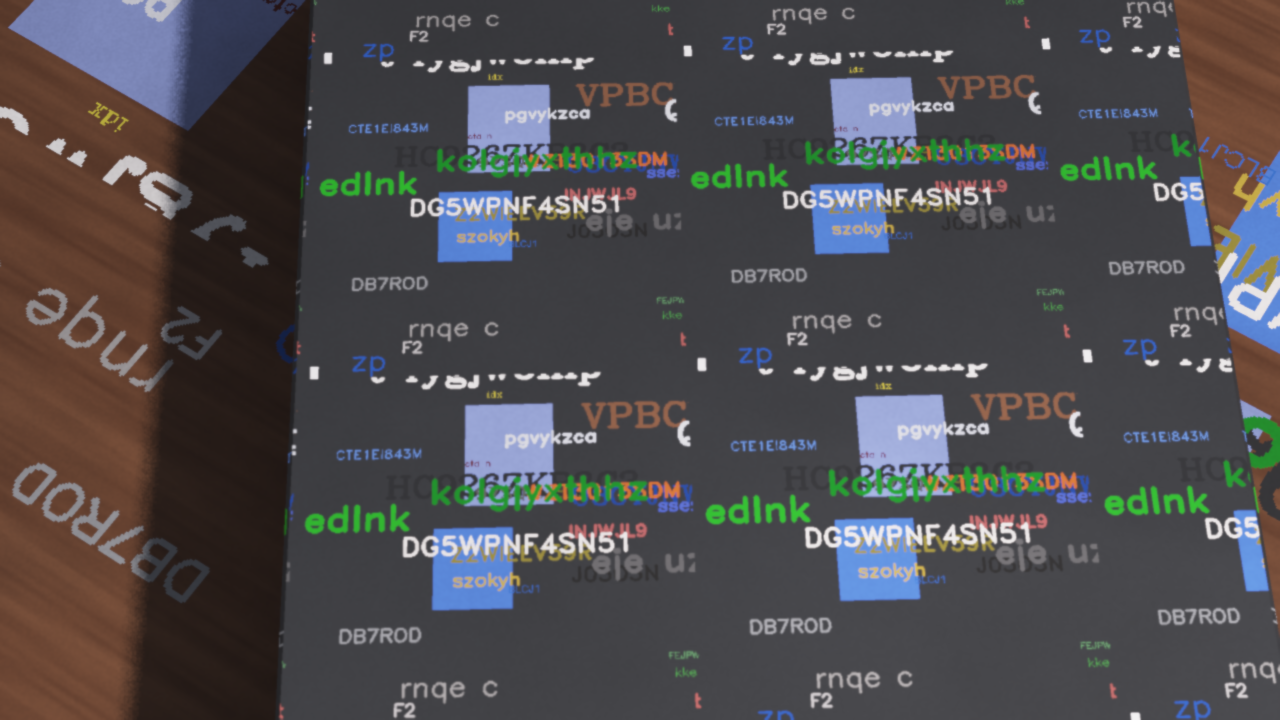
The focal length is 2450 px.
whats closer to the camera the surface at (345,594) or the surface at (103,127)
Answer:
surface at (345,594)
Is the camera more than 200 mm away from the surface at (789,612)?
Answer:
Yes.
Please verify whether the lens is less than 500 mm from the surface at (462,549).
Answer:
Yes.
